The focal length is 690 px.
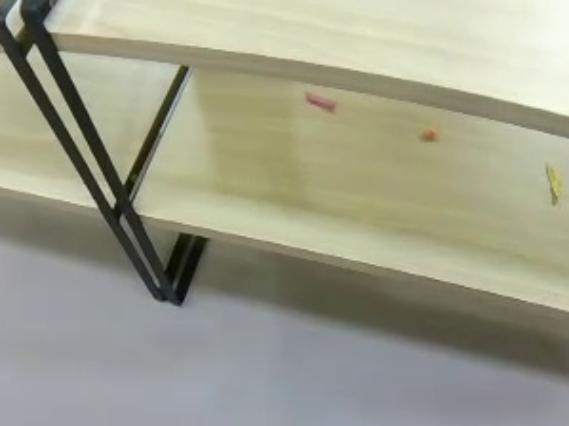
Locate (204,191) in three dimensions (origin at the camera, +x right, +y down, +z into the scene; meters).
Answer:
(-0.056, -0.016, 0.486)

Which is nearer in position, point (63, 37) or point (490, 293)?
point (63, 37)

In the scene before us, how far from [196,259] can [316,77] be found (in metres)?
0.361

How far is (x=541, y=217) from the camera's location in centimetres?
45.7

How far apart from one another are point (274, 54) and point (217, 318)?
35.0 cm

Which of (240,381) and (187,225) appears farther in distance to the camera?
(240,381)

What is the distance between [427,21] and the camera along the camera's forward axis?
312 millimetres

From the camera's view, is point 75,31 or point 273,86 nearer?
point 75,31

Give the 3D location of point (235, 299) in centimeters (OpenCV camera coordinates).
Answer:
(-4.5, 7.8, 61.6)

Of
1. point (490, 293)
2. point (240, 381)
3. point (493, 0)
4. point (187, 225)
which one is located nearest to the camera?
point (493, 0)

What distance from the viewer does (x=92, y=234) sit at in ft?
2.176

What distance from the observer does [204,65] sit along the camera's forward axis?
0.320 metres

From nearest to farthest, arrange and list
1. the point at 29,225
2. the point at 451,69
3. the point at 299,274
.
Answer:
the point at 451,69, the point at 299,274, the point at 29,225

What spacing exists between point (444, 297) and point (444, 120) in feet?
0.579

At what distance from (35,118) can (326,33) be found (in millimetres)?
320

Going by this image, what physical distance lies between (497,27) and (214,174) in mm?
247

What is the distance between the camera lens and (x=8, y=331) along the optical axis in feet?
2.026

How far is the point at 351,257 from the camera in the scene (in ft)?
1.480

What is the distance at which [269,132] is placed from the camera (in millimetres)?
510

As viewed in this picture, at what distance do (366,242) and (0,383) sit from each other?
374 mm

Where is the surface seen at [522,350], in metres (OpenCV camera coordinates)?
(0.211, 0.116, 0.572)

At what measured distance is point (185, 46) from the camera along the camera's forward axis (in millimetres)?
314

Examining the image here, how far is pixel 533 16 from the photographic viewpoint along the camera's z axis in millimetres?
311
